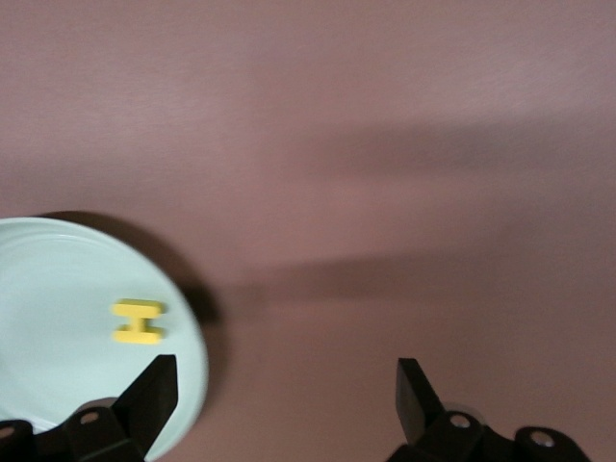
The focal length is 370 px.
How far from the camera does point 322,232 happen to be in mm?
252

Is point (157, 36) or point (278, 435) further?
point (278, 435)

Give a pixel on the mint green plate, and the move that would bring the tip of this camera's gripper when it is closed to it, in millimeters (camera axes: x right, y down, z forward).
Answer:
(58,280), offset (-165, -31, 93)

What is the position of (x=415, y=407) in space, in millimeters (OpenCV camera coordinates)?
(34, 57, 122)

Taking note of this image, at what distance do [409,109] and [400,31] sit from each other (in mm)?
45

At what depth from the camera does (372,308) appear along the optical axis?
0.878ft

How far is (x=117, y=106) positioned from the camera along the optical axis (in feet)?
0.748

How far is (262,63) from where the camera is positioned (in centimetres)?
22.3

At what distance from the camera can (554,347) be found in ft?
0.919

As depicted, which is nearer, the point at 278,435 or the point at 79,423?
the point at 79,423

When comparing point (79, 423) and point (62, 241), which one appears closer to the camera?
point (79, 423)

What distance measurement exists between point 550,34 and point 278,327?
0.256 meters

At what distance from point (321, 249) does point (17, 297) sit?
0.710ft

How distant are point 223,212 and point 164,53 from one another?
0.332 ft

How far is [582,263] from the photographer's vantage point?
0.263 m

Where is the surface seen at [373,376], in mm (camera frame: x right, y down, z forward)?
(48, 108, 283)

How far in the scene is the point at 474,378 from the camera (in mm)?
285

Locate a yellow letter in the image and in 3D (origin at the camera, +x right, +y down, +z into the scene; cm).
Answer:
(139,320), at (-11.9, 5.9, 25.7)

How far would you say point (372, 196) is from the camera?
0.246 m
